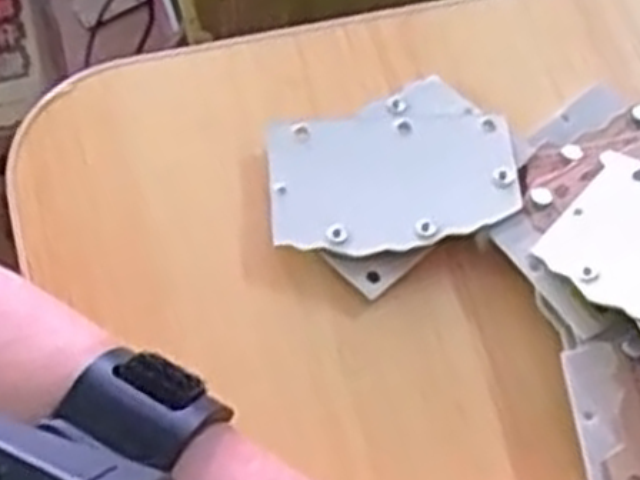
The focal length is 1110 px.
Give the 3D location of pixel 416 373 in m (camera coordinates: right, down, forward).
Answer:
(0.032, 0.044, 0.370)

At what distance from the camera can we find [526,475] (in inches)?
13.94

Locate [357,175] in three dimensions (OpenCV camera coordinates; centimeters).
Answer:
(1.3, -2.3, 38.9)

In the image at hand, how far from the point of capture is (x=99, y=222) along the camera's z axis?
15.45 inches

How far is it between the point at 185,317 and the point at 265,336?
28 mm

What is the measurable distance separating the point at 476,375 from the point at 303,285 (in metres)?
0.065

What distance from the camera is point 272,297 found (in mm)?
379

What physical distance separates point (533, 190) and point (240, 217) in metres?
0.102

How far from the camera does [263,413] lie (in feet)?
1.181

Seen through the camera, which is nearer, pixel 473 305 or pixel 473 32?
pixel 473 305

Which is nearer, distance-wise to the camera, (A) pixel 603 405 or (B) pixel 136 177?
(A) pixel 603 405

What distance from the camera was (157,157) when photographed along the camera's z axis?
0.401m

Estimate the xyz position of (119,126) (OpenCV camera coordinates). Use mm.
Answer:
(-74, -42, 407)

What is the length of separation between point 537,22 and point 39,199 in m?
0.205

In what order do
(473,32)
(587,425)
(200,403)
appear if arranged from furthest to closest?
(473,32)
(587,425)
(200,403)

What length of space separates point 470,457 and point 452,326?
0.045 metres

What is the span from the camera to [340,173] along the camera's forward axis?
390 mm

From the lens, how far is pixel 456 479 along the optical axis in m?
0.355

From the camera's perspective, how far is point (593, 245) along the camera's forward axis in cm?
36.9

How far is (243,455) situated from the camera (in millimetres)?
294

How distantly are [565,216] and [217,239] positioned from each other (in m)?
0.120

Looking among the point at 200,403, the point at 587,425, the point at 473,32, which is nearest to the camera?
the point at 200,403
